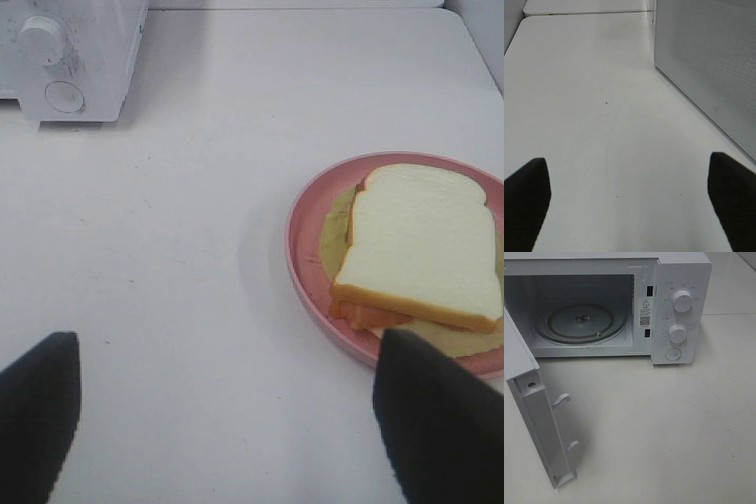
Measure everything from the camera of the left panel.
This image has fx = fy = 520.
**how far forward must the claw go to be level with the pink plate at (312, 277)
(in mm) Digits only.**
271

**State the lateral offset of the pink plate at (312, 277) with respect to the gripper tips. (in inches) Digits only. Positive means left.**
-2.8

